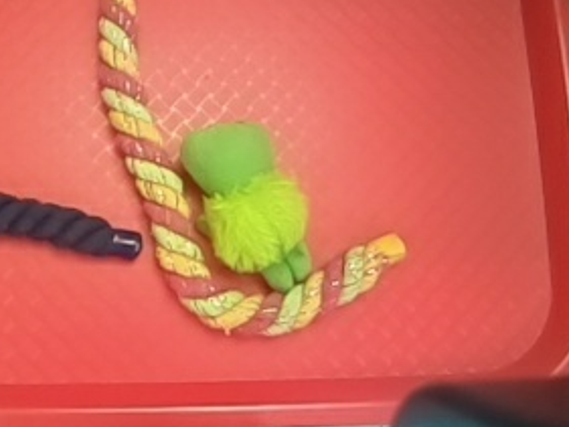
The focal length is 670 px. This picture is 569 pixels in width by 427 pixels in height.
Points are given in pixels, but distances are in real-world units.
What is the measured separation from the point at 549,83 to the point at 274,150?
127 millimetres

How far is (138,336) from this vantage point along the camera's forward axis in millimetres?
274

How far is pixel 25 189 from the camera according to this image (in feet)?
0.889

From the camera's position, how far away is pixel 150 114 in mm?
280

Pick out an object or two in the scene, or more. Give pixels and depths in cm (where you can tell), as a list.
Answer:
- red tray (537, 21): 32.4 cm
- multicoloured rope (163, 173)

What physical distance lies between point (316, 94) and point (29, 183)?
0.432 ft

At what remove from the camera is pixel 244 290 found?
276 millimetres

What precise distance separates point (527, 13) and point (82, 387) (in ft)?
0.853

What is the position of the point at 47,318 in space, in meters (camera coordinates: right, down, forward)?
(-0.097, 0.044, 0.268)

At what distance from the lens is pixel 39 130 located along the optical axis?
0.902ft

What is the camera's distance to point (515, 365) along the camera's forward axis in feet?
1.009

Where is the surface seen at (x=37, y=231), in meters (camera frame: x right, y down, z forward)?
(-0.099, 0.007, 0.261)

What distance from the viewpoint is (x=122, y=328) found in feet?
0.897

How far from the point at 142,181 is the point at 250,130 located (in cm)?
4.8

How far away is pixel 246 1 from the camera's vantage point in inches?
11.87
